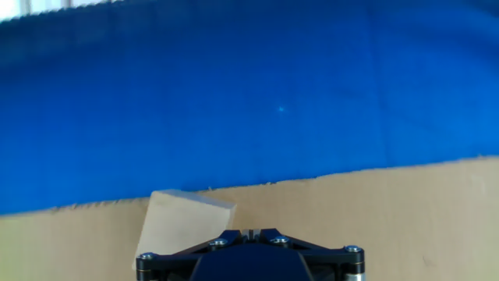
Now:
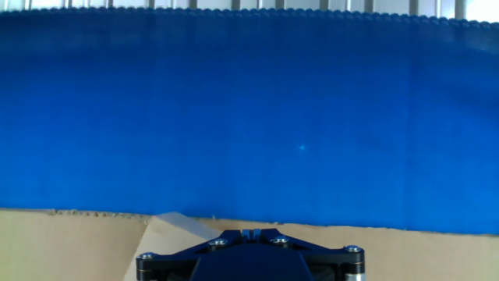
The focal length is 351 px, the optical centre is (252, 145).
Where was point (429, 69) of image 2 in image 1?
[388, 16]
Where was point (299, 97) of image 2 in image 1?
[271, 62]
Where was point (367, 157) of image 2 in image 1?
[343, 107]
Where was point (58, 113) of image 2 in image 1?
[41, 115]
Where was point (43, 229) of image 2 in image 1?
[47, 227]
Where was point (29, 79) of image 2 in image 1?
[7, 87]
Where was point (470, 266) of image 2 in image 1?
[452, 191]
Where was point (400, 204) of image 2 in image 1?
[379, 146]
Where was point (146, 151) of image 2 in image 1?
[133, 137]
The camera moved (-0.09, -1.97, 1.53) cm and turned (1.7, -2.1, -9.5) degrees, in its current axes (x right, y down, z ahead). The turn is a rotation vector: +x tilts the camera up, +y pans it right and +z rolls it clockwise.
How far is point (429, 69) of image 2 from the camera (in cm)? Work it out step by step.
Match in image 1: (388, 16)
Lens distortion: small
Without the rotation = (388, 16) rotated by (-1.7, 2.1, 9.5) degrees = (420, 51)
Shift in y = 51 − 69 = -18 px
Pixels from centre = 51 − 145 = -94 px
Depth = (focal length × move down − pixels from centre × move ahead) ÷ shift = (351 × (-1.97) − (-94) × 1.53) ÷ (-18) = (-691.47 − (-143.82)) ÷ (-18) = -547.65 ÷ (-18) = 30.4 cm
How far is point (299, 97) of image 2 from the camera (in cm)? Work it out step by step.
Match in image 1: (271, 62)
Lens distortion: small
Without the rotation = (271, 62) rotated by (-1.7, 2.1, 9.5) degrees = (296, 78)
Shift in y = 78 − 97 = -19 px
Pixels from centre = 78 − 145 = -67 px
Depth = (focal length × move down − pixels from centre × move ahead) ÷ shift = (351 × (-1.97) − (-67) × 1.53) ÷ (-19) = (-691.47 − (-102.51)) ÷ (-19) = -588.96 ÷ (-19) = 31.0 cm
